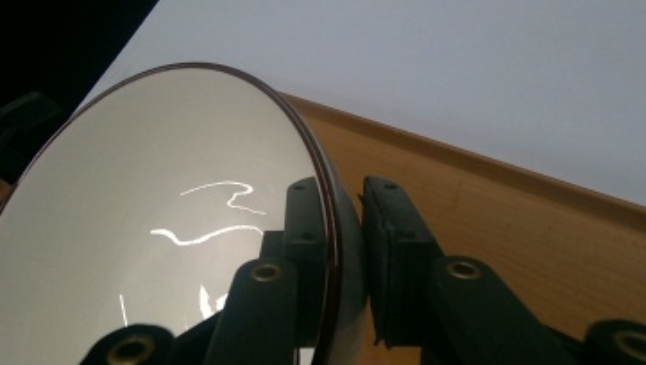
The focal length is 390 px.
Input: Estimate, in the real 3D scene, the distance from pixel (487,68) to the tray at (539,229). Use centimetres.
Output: about 11.5 centimetres
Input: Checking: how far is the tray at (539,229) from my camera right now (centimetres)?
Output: about 20.7 centimetres
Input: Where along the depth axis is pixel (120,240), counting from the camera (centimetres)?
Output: about 16.6 centimetres
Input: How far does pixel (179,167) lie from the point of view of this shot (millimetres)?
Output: about 163 millimetres
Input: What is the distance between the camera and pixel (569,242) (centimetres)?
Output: about 19.9 centimetres
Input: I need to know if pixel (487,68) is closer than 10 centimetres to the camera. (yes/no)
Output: no
